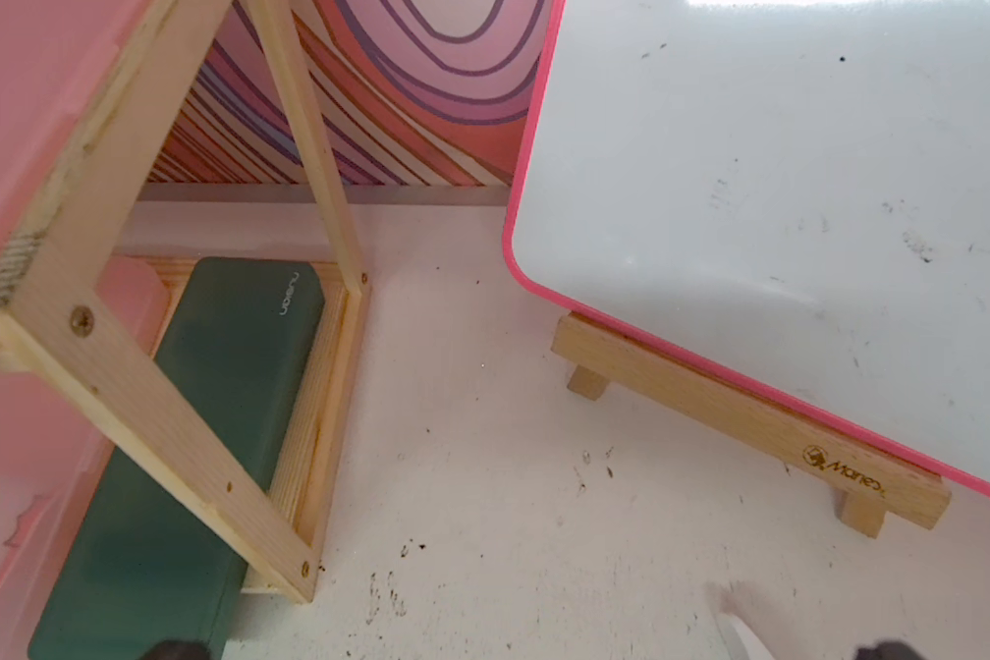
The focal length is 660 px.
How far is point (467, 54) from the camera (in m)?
0.43
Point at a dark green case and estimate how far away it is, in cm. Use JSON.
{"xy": [152, 574], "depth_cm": 28.0}
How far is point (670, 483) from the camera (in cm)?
35.7
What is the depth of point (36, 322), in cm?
14.5
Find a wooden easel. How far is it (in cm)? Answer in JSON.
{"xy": [879, 484], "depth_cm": 29.8}
